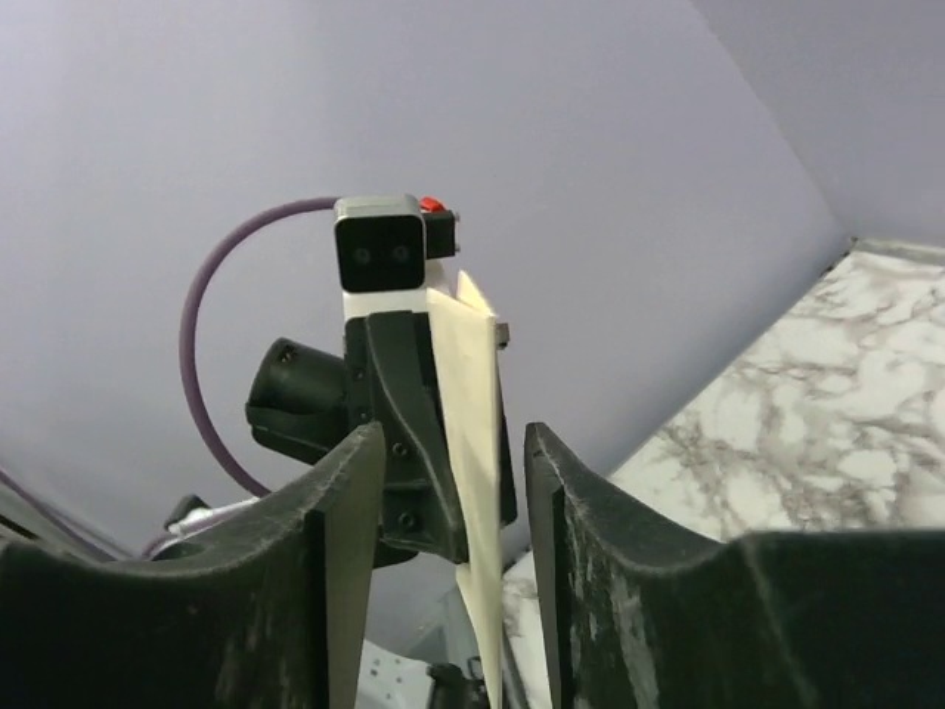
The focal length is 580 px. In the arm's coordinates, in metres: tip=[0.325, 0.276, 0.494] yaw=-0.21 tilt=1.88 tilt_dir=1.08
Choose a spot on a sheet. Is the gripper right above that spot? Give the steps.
Sheet: pixel (476, 427)
Going straight down, the gripper lands at: (473, 452)
Offset right in the image: about 0.005 m
Offset up in the image: about 0.002 m
Image right, in the arm's axes = (cos(yaw), sin(yaw)) = (cos(-0.21), sin(-0.21)) = (0.978, -0.208)
Image up, in the arm's axes = (-sin(yaw), cos(yaw)) = (0.208, 0.978)
Move = offset right * image right + offset up * image up = 0.005 * (0.978, -0.208) + 0.002 * (0.208, 0.978) = (0.005, 0.001) m
Goal = tip + move = (0.325, 0.276) + (0.005, 0.001) = (0.330, 0.277) m
Length of the move = sqrt(0.005^2 + 0.001^2) = 0.005 m
Lined up (within 0.02 m)? 0.005 < 0.02, so yes
